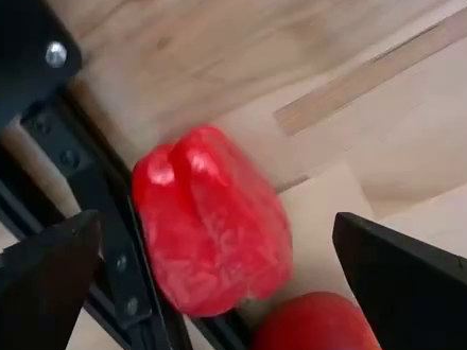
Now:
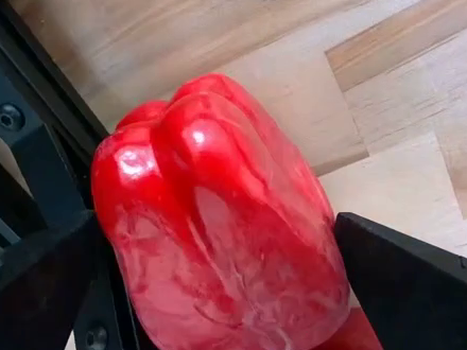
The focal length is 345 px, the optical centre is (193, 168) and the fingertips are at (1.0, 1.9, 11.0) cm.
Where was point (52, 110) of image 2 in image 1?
[97, 154]
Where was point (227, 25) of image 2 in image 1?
[210, 97]
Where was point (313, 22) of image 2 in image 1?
[264, 95]
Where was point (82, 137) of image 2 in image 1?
[114, 170]
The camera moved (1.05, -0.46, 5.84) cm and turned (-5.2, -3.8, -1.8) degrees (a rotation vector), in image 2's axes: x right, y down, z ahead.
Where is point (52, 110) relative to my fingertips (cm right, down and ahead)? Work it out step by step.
In image 1: (97, 154)
Lens distortion: small
With the camera's turn undone = (97, 154) rotated by (5.2, 3.8, 1.8) degrees = (122, 120)
Shift in x = 122 - 52 = 70 px
Pixels from centre = 122 - 193 = -71 px
Depth = (focal length * move right - pixels from centre * move ahead) / shift = (345 * 1.05 - (-71) * 5.84) / 70 = (362.25 - (-414.64)) / 70 = 776.89 / 70 = 11.1 cm
Right of the camera = (x - centre x) * depth / focal length = (52 - 193) * 11.1 / 345 = -4.5 cm
Down from the camera = (y - centre y) * depth / focal length = (110 - 168) * 11.1 / 345 = -1.9 cm
From the fingertips = (right, down, depth) - fingertips = (-4.5, -1.9, 11.1) - (1.0, 1.9, 11.0) = (-5.5, -3.8, 0.1) cm
Between the fingers? no
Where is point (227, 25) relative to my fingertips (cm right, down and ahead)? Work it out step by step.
In image 1: (210, 97)
Lens distortion: small
With the camera's turn undone = (210, 97) rotated by (5.2, 3.8, 1.8) degrees = (237, 64)
Shift in y = 64 - 25 = 39 px
Pixels from centre = 64 - 168 = -104 px
Depth = (focal length * move down - pixels from centre * move ahead) / shift = (345 * (-0.46) - (-104) * 5.84) / 39 = (-158.7 - (-607.36)) / 39 = 448.66 / 39 = 11.5 cm
Right of the camera = (x - centre x) * depth / focal length = (227 - 193) * 11.5 / 345 = 1.1 cm
Down from the camera = (y - centre y) * depth / focal length = (25 - 168) * 11.5 / 345 = -4.8 cm
From the fingertips = (right, down, depth) - fingertips = (1.1, -4.8, 11.5) - (1.0, 1.9, 11.0) = (0.1, -6.7, 0.5) cm
Between the fingers? no
